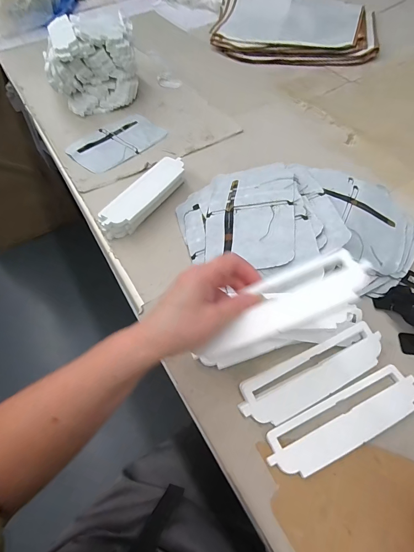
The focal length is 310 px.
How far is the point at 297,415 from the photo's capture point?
0.340m

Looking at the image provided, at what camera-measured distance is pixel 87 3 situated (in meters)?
1.159

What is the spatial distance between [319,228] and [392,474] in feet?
0.936

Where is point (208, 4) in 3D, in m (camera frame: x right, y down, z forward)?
(0.006, -0.887, 1.018)

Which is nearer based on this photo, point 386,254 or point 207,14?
point 386,254

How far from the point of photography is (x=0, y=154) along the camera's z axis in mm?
1119

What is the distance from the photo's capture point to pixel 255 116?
68.2cm

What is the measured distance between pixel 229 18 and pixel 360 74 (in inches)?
17.31

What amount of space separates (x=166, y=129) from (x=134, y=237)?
0.304 metres

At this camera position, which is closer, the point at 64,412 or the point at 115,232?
the point at 64,412

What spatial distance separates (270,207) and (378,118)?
0.391 meters

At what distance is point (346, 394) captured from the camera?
0.351 m

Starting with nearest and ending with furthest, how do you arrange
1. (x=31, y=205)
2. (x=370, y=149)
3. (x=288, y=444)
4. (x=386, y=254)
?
(x=288, y=444)
(x=386, y=254)
(x=370, y=149)
(x=31, y=205)

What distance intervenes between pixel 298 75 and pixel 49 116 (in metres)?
0.600

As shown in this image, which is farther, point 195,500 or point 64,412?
point 195,500

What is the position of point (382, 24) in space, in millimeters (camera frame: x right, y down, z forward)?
(493, -707, 876)

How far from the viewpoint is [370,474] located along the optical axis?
0.313 meters

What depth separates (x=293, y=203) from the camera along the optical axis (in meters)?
0.445

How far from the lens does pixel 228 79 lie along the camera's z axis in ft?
2.505

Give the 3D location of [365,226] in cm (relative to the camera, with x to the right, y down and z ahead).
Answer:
(22.6, -7.1, 44.6)

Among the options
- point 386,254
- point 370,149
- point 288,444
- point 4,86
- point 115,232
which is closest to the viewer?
point 288,444

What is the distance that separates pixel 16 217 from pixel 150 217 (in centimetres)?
116.2

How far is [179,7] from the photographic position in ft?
3.425
